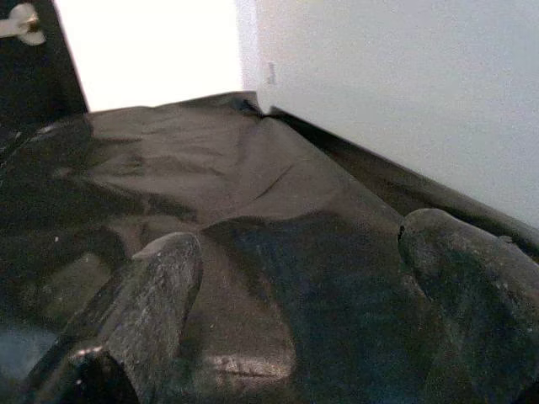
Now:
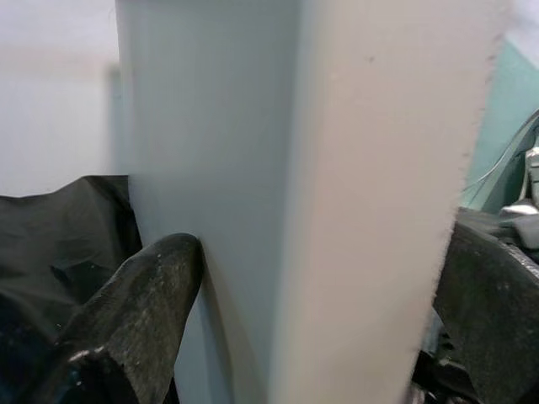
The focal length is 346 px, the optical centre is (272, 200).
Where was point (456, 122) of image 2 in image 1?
out of view
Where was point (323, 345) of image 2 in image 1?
out of view
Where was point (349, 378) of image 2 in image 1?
out of view
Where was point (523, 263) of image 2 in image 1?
on the gripper
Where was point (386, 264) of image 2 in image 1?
out of view
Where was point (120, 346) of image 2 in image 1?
on the gripper
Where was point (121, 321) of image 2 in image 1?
on the gripper
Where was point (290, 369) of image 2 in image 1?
out of view
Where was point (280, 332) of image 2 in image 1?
out of view
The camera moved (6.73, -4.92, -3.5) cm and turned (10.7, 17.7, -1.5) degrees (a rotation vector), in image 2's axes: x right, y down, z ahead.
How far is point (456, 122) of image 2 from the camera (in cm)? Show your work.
In image 1: out of view, so can't triangulate
Estimated depth: about 6.1 cm
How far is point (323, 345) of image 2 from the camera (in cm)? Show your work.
In image 1: out of view, so can't triangulate
Estimated depth: about 6.9 cm
